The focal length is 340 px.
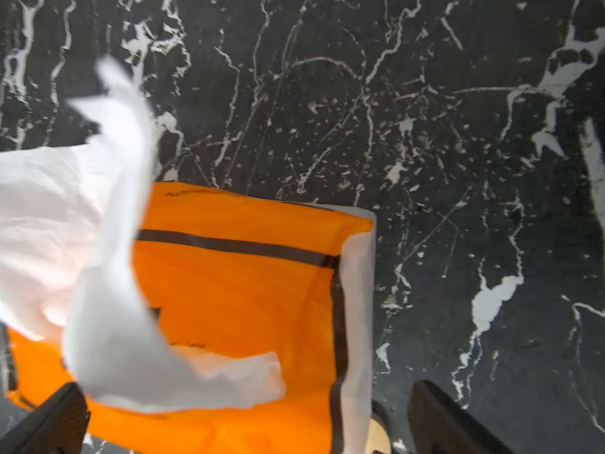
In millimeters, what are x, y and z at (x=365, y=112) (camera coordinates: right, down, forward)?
(31, -55, 178)

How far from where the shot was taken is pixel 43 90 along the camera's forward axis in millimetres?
206

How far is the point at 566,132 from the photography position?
165 millimetres

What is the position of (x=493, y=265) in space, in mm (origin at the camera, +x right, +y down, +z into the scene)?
(86, 16, 172)

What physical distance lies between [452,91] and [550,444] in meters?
0.154

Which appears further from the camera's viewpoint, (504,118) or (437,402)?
(504,118)

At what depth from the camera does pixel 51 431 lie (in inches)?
2.83

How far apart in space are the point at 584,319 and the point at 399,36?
145 millimetres

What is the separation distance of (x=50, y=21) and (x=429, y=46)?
0.804 ft

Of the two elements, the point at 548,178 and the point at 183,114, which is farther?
the point at 183,114

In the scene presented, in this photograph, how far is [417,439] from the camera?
0.329 feet

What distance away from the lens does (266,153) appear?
0.186 metres

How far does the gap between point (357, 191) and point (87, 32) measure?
20.2 centimetres

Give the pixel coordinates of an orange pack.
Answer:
[240,276]

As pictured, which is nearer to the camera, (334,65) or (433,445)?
(433,445)

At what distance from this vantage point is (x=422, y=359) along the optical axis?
0.179 metres

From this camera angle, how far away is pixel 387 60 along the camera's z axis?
17.5 cm

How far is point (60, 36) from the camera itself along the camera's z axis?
0.666 feet

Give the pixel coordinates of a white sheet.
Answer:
[73, 234]
